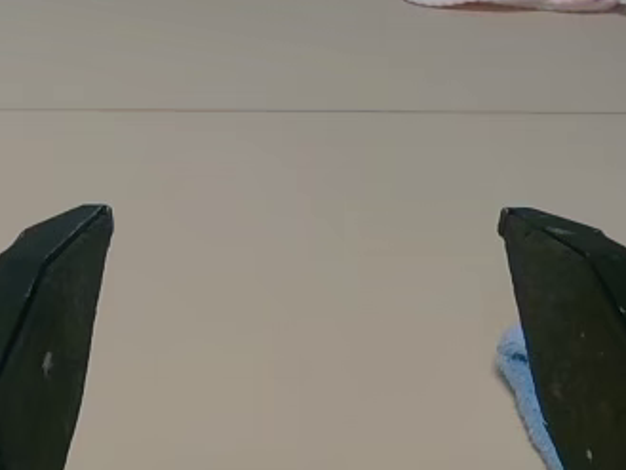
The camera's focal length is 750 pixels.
how far is pixel (606, 457) from pixel (539, 314) in real life
Tell me briefly. Close to 25 mm.
how far is pixel (320, 61) from pixel (23, 179) in real life
Tell me briefly. Close to 232 mm.
how far is pixel (92, 250) from pixel (489, 223) in real life
Tell me briefly. Close to 250 mm.
